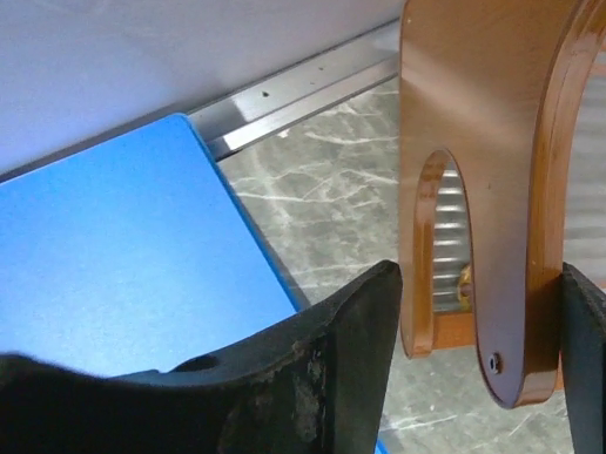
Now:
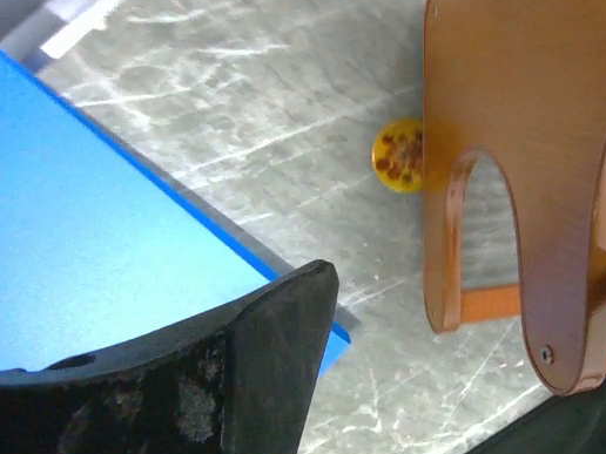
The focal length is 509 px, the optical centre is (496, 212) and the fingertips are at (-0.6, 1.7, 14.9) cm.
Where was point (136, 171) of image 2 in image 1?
[264, 260]
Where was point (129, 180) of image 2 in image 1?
[254, 266]
